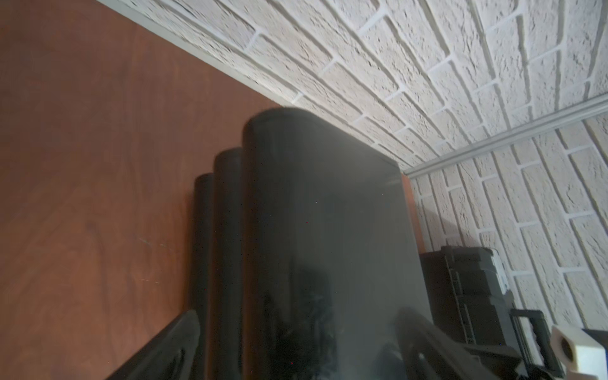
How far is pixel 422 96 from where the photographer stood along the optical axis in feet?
1.615

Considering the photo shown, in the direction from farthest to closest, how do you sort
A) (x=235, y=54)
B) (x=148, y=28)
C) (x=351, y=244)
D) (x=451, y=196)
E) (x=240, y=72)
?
1. (x=451, y=196)
2. (x=240, y=72)
3. (x=235, y=54)
4. (x=148, y=28)
5. (x=351, y=244)

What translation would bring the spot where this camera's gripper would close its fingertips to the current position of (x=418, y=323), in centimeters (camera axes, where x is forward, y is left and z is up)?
(-1.3, -4.6, 0.3)

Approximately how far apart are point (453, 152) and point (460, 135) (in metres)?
0.100

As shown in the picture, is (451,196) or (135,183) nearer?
(135,183)

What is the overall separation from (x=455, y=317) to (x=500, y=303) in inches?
3.75

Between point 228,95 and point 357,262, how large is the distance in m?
0.320

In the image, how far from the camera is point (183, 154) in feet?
0.892

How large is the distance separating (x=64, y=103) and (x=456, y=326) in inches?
30.15

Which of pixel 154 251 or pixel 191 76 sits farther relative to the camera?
pixel 191 76

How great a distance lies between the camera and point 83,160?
20.8cm

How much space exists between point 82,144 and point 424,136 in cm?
74.0

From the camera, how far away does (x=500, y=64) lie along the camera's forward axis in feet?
1.381

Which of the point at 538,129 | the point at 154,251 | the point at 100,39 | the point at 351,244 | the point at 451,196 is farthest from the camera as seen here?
the point at 451,196

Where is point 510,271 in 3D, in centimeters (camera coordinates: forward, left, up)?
(59.9, -59.6, -20.2)

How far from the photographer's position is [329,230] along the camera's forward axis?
0.133 metres

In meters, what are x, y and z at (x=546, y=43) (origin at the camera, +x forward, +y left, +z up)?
(0.389, -0.450, 0.259)

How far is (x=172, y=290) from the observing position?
0.227 metres

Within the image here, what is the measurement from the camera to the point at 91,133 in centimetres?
21.7

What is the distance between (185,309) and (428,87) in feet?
1.904

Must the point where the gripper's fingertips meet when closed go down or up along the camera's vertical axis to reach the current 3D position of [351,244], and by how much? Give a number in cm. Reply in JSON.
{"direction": "up", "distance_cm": 1.9}

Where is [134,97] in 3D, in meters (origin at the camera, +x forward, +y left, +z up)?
(0.253, 0.196, 0.109)

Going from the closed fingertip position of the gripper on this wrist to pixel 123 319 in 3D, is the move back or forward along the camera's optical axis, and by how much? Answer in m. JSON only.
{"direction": "forward", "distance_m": 0.101}

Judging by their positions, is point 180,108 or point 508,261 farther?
point 508,261

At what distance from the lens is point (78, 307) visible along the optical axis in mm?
180

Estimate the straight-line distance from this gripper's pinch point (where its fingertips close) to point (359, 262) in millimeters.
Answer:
63

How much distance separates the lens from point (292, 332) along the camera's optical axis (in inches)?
4.02
